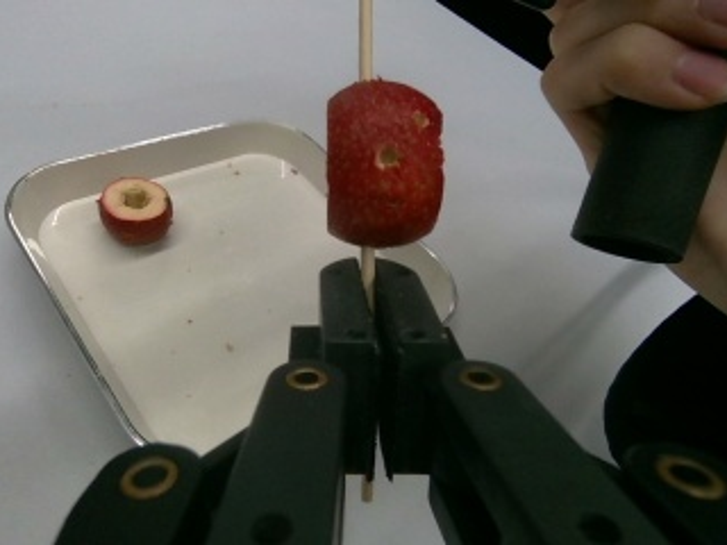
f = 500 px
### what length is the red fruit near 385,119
About 2.8cm.

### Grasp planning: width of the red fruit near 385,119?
About 2.0cm.

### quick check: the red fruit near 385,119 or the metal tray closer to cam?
The red fruit.

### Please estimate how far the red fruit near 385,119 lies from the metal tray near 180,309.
About 13.7cm.

